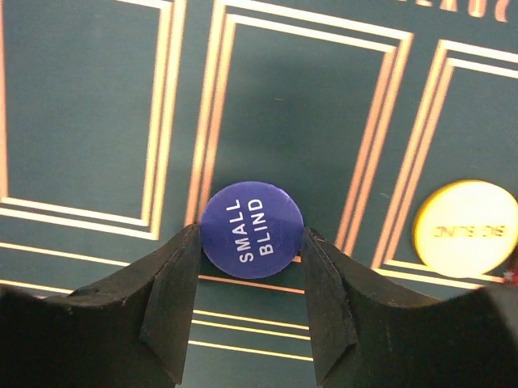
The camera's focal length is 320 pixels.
side offset the yellow button seen at column 466, row 224: Right 10 cm
the dark blue disc seen at column 252, row 224 camera distance: 14 cm
viewer distance to the yellow button seen at column 466, row 224: 15 cm
